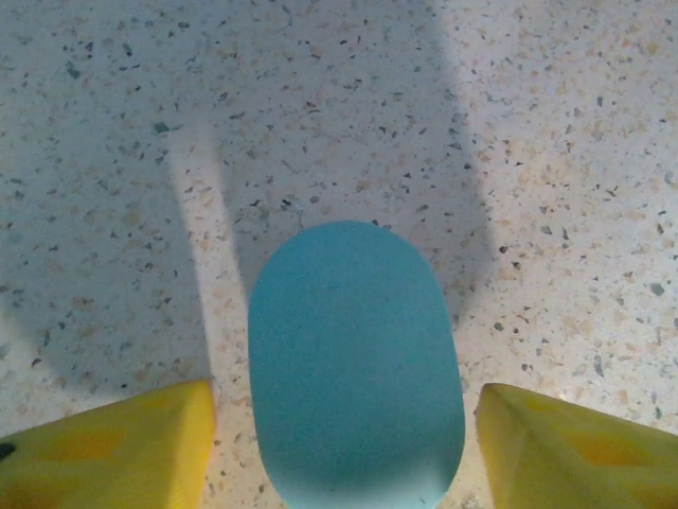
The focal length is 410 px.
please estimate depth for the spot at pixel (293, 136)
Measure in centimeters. Close to 11.6 cm.
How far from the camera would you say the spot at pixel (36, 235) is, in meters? The camera is 0.104 m from the spot at pixel (36, 235).
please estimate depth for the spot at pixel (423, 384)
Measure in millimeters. 76 mm or so.
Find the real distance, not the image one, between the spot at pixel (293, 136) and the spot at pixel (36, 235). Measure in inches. Around 2.8 in.
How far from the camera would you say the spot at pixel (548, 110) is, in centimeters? That's 12.4 cm.
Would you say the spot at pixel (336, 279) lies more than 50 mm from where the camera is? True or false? True
